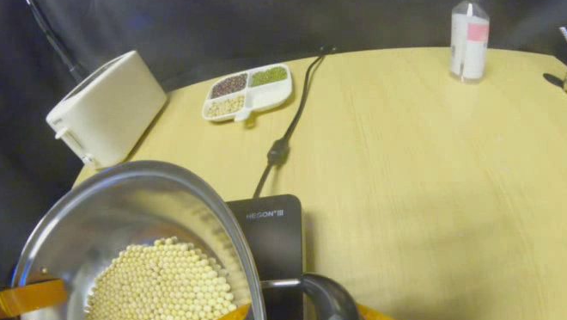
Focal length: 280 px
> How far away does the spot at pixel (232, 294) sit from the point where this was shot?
17 centimeters.
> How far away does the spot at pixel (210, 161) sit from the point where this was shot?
40 centimeters.
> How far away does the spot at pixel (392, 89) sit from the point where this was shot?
42 centimeters.
